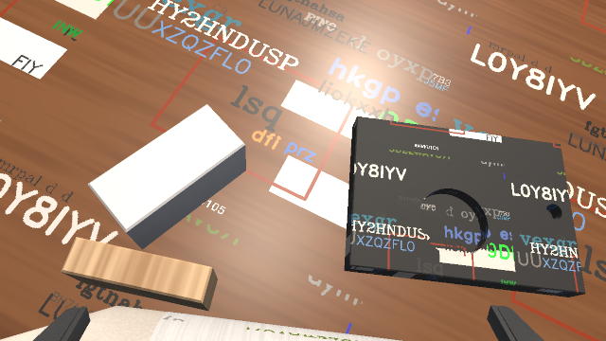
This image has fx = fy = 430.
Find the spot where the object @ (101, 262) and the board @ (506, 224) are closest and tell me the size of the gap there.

5.4 cm

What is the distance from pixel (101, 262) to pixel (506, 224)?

16.7 cm

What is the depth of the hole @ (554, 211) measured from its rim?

0.7 cm

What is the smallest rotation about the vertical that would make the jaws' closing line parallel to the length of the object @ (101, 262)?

12°

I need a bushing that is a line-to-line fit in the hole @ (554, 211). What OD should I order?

0.7 cm

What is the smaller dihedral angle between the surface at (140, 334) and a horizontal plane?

44°

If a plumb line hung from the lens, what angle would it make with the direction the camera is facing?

25°

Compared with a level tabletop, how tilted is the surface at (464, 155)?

0°

